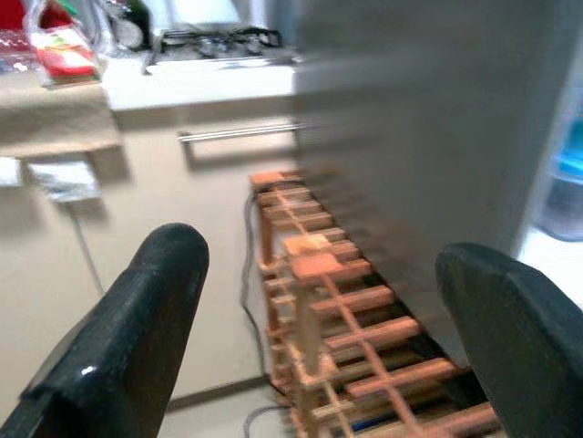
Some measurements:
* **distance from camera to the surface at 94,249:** 62.0 cm
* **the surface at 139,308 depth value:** 6.4 cm
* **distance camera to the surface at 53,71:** 47.9 cm
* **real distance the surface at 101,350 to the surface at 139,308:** 0.9 cm
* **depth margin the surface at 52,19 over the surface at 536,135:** 26.8 cm
